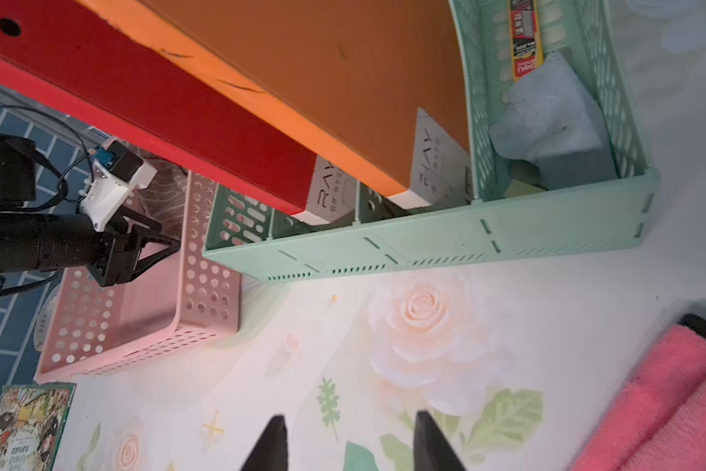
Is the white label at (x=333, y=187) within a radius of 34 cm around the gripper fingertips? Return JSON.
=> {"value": true}
